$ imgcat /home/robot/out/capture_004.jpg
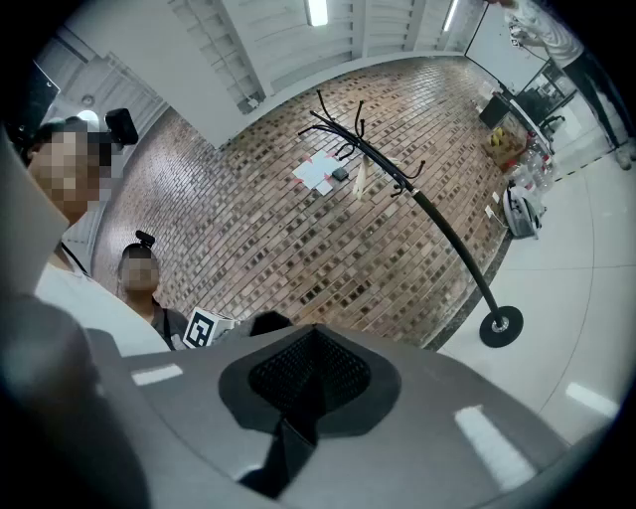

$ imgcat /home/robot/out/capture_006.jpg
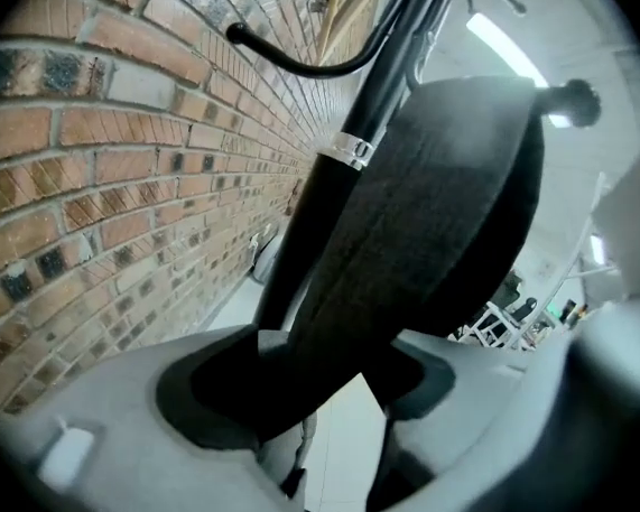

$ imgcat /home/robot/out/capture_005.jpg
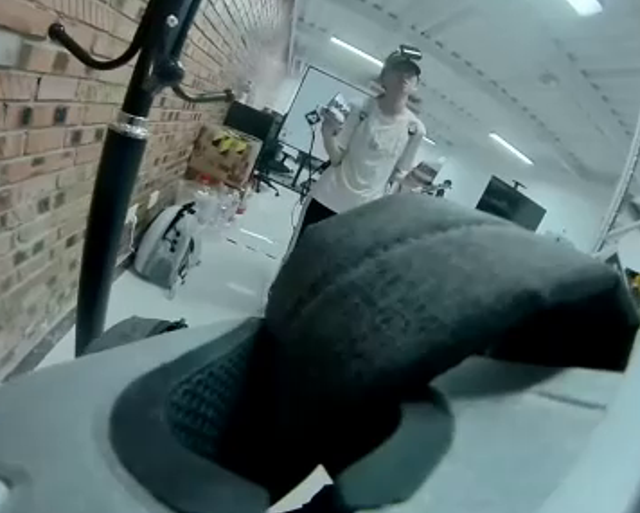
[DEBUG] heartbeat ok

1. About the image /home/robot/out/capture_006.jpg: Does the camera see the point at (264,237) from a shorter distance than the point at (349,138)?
No
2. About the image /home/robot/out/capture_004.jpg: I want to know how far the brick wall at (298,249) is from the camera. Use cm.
Approximately 96.8 cm
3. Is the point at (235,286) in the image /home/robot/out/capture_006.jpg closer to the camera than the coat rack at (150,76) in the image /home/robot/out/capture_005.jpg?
No
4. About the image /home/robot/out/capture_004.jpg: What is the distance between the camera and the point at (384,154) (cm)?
Approximately 95.6 cm
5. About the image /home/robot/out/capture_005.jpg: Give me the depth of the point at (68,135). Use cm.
Approximately 43.6 cm
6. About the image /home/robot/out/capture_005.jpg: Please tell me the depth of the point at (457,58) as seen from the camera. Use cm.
Approximately 289.7 cm
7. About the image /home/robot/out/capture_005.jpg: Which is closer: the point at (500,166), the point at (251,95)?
The point at (251,95)
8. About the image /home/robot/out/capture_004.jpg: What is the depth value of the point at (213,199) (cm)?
Approximately 107.4 cm
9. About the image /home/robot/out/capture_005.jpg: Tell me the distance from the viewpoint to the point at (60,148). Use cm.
Approximately 42.6 cm
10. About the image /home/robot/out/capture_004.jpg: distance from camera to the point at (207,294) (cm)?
Approximately 101.6 cm
